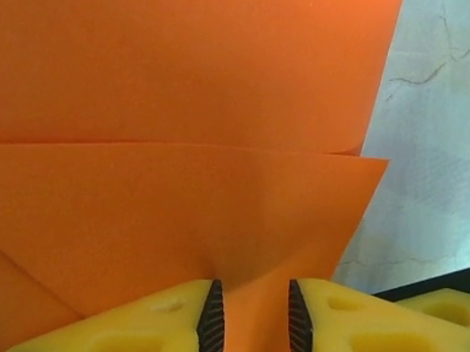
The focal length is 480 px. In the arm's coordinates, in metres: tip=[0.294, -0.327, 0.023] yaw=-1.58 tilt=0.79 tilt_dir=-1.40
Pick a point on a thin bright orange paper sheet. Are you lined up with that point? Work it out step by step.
Thin bright orange paper sheet: pixel (131, 21)
Going straight down, the gripper lands at: (239, 293)
Offset right in the picture ≈ -0.019 m
Offset up in the picture ≈ 0.055 m
Picture right, in the arm's axes = (cos(yaw), sin(yaw)) = (cos(-1.58), sin(-1.58)) = (-0.009, -1.000)
Picture up, in the arm's axes = (-sin(yaw), cos(yaw)) = (1.000, -0.009)
Move = offset right × picture right + offset up × picture up = -0.019 × (-0.009, -1.000) + 0.055 × (1.000, -0.009) = (0.055, 0.019) m
New position = tip + move = (0.294, -0.327) + (0.055, 0.019) = (0.349, -0.308) m
Length of the move = √(0.055² + 0.019²) = 0.058 m
Lined up (within 0.02 m)? 0.058 ≥ 0.02, so no
